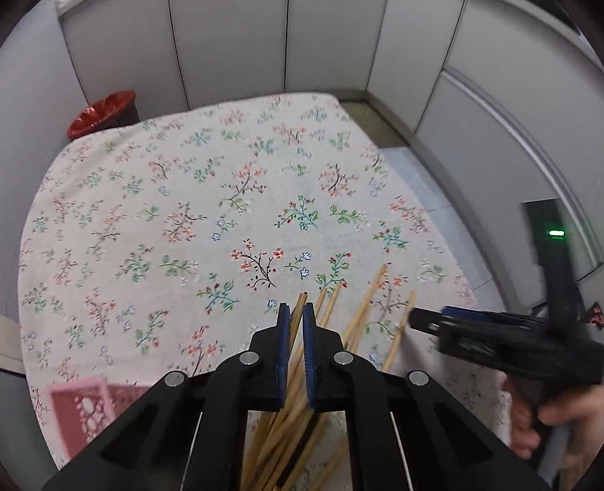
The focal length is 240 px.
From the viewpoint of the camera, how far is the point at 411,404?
2.18 inches

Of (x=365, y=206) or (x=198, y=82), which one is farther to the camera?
(x=198, y=82)

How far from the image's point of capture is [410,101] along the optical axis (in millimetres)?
721

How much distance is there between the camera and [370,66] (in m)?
0.819

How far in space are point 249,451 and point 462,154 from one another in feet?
2.782

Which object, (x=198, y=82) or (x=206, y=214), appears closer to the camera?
(x=206, y=214)

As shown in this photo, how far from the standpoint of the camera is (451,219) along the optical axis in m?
0.694

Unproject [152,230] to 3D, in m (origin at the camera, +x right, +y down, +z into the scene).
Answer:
(-0.177, -0.019, 0.245)

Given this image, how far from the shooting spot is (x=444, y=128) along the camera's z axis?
24.55 inches

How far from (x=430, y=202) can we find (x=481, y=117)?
0.346 meters

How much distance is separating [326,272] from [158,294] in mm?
175

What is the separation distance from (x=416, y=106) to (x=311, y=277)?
82.8 centimetres

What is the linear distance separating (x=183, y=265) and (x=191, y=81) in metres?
0.812

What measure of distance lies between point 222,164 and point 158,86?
2.315 feet

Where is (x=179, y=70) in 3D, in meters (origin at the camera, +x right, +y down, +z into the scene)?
(-0.429, -0.630, 0.604)

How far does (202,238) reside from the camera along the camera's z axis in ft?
0.808

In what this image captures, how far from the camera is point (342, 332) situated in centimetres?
21.0

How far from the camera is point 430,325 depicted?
6.24 inches

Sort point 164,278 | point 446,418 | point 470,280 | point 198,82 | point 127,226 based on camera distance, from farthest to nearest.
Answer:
point 198,82 → point 470,280 → point 127,226 → point 164,278 → point 446,418

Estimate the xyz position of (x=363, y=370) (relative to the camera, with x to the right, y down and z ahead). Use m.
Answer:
(0.021, 0.042, 0.071)

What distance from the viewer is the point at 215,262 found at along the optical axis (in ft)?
0.771

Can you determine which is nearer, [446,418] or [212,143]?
[446,418]

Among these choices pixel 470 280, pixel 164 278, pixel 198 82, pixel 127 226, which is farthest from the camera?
pixel 198 82
